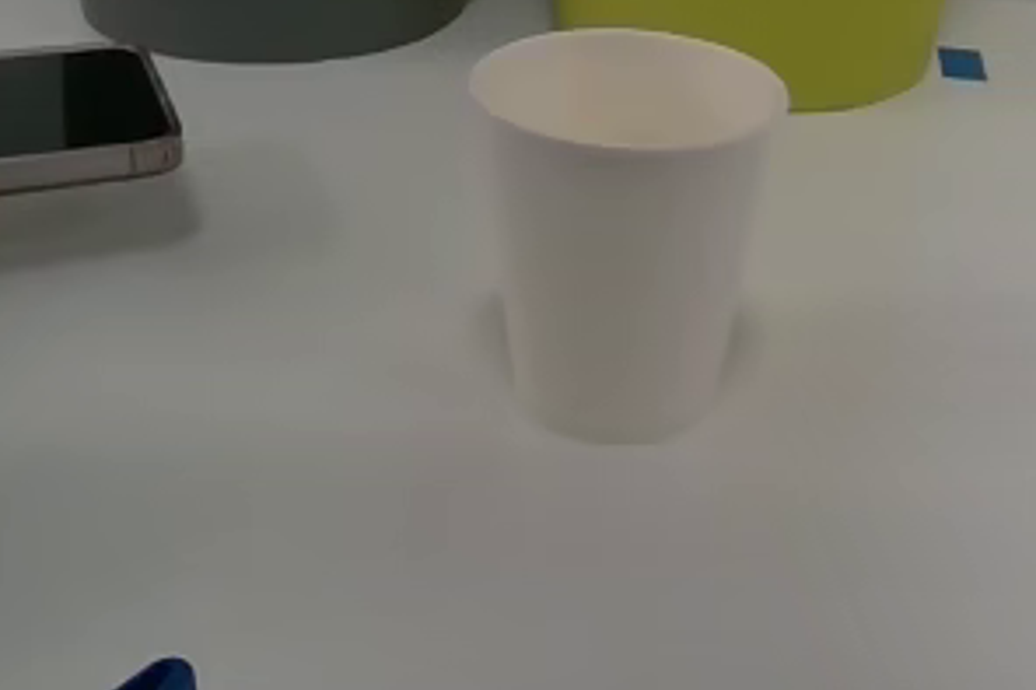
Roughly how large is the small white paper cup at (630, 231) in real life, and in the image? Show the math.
Actual span ~ 10.1 cm
Edge pixels: (630, 29), (630, 443)
Span in pixels = 443 - 29 = 414 px
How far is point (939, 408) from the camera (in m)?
0.358
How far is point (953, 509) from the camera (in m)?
0.322
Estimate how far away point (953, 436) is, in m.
0.348
